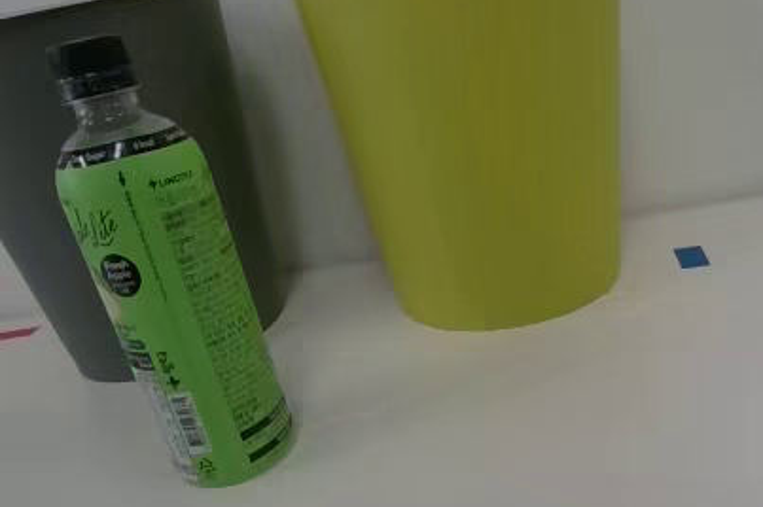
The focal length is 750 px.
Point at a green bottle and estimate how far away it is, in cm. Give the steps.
Position in the image: (169, 297)
Edges: (80, 40), (243, 480)
Span in pixels = √((243 − 80)² + (480 − 40)²) = 469 px
True span ≈ 20.7 cm
Distance from the camera = focal length × true span ÷ span in pixels = 750 × 20.7 ÷ 469 = 33.1 cm
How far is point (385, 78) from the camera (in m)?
0.404
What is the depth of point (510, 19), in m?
0.379
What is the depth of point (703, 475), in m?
0.311
